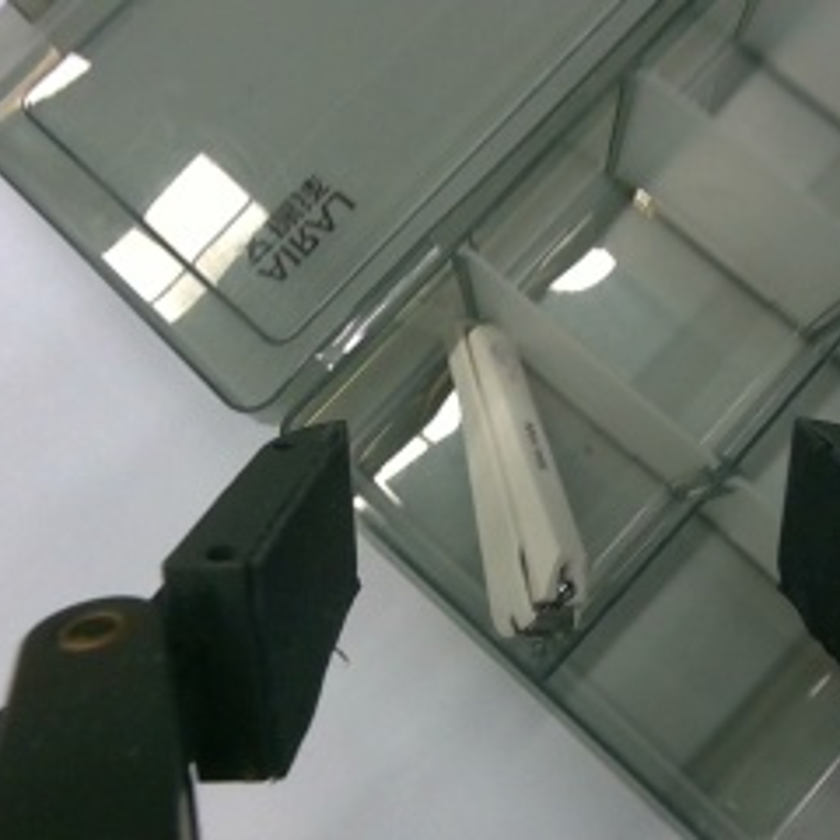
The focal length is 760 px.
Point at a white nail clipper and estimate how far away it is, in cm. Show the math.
Position in the image: (533, 554)
Endpoints: (473, 486), (556, 472)
Apparent size = sqrt((556 - 473)^2 + (486 - 472)^2) = 84 px
Physical size: about 1.6 cm
Distance from the camera = focal length * physical size / apparent size = 760 * 1.6 / 84 = 14.5 cm
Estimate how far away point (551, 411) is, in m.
0.176
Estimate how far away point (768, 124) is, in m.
0.185
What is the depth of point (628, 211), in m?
0.184
